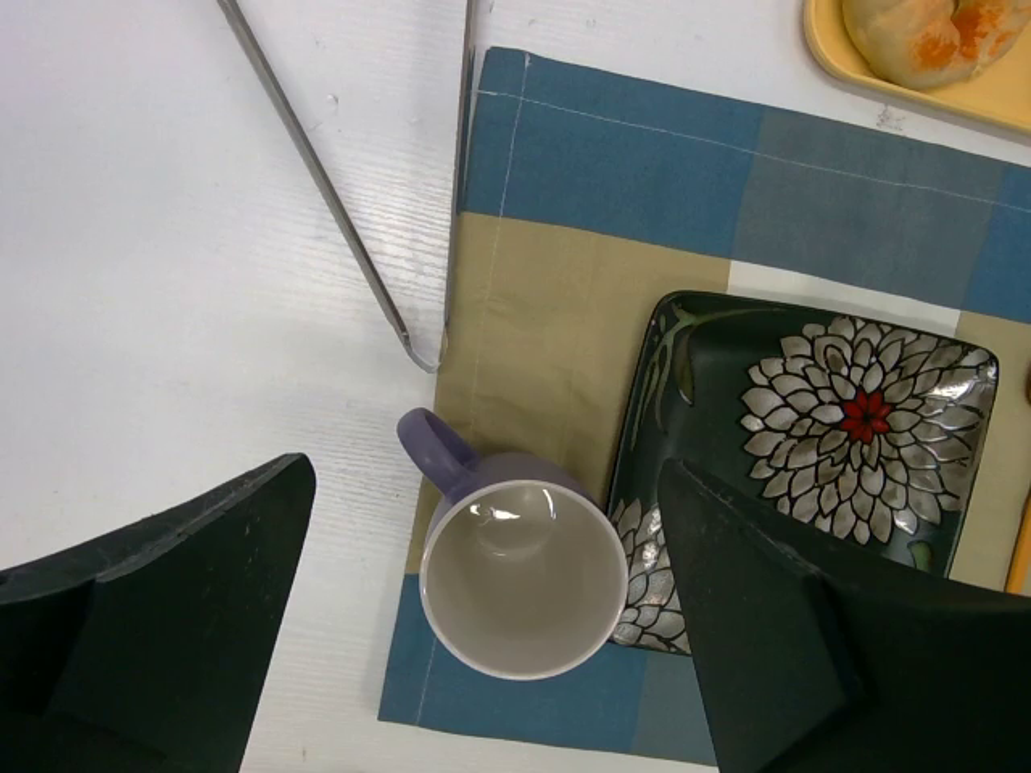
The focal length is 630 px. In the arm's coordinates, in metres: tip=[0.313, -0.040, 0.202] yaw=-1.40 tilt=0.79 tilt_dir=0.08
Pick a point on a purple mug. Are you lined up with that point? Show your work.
Purple mug: pixel (524, 559)
Going straight down, the gripper lands at: (466, 394)
Gap right in the picture: about 0.030 m
Gap up in the picture: about -0.088 m
Picture right, in the arm's axes = (cos(yaw), sin(yaw)) = (cos(-1.40), sin(-1.40)) = (0.170, -0.985)
Picture up, in the arm's axes = (-sin(yaw), cos(yaw)) = (0.985, 0.170)
Move = gap right * picture right + gap up * picture up = 0.030 * (0.170, -0.985) + (-0.088) * (0.985, 0.170) = (-0.082, -0.045) m
Target = tip + move = (0.313, -0.040) + (-0.082, -0.045) = (0.231, -0.085) m
Distance to move = sqrt((-0.082)^2 + (-0.045)^2) = 0.094 m
Lined up (within 0.02 m)? 0.094 >= 0.02, so no
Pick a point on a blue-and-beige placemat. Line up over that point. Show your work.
Blue-and-beige placemat: pixel (621, 192)
Going straight down, the gripper lands at: (466, 394)
Gap right in the picture: about 0.079 m
Gap up in the picture: about 0.105 m
Picture right, in the arm's axes = (cos(yaw), sin(yaw)) = (cos(-1.40), sin(-1.40)) = (0.170, -0.985)
Picture up, in the arm's axes = (-sin(yaw), cos(yaw)) = (0.985, 0.170)
Move = gap right * picture right + gap up * picture up = 0.079 * (0.170, -0.985) + 0.105 * (0.985, 0.170) = (0.117, -0.060) m
Target = tip + move = (0.313, -0.040) + (0.117, -0.060) = (0.430, -0.100) m
Distance to move = sqrt(0.117^2 + (-0.060)^2) = 0.131 m
Lined up before moving (within 0.02 m)? 0.131 >= 0.02, so no
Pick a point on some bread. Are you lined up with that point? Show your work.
Bread: pixel (922, 44)
Going straight down, the gripper lands at: (466, 394)
Gap right in the picture: about 0.215 m
Gap up in the picture: about 0.171 m
Picture right, in the arm's axes = (cos(yaw), sin(yaw)) = (cos(-1.40), sin(-1.40)) = (0.170, -0.985)
Picture up, in the arm's axes = (-sin(yaw), cos(yaw)) = (0.985, 0.170)
Move = gap right * picture right + gap up * picture up = 0.215 * (0.170, -0.985) + 0.171 * (0.985, 0.170) = (0.205, -0.183) m
Target = tip + move = (0.313, -0.040) + (0.205, -0.183) = (0.518, -0.223) m
Distance to move = sqrt(0.205^2 + (-0.183)^2) = 0.275 m
Lined up (within 0.02 m)? 0.275 >= 0.02, so no
